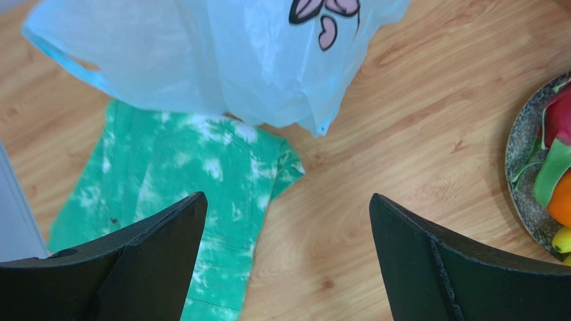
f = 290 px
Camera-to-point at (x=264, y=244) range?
Roughly 408 mm.

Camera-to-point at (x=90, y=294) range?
Roughly 62 mm.

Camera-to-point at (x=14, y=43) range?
Roughly 448 mm.

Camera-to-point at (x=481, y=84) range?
Roughly 401 mm.

